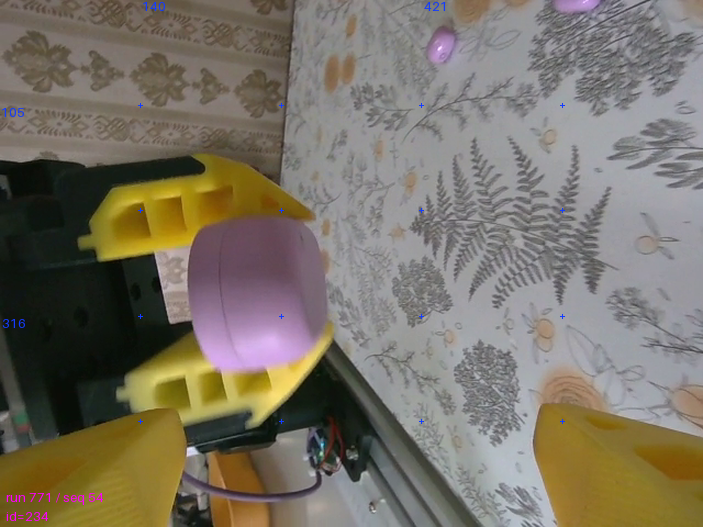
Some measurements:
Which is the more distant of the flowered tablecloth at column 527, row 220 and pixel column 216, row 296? the flowered tablecloth at column 527, row 220
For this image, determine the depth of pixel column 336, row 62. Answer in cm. 44.3 cm
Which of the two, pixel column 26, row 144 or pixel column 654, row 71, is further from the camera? pixel column 26, row 144
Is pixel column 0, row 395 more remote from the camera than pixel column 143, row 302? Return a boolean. false
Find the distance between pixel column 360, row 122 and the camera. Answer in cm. 40.1 cm
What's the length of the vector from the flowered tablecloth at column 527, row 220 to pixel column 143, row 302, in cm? 19.4 cm
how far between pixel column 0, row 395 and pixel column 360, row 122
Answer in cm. 34.4 cm
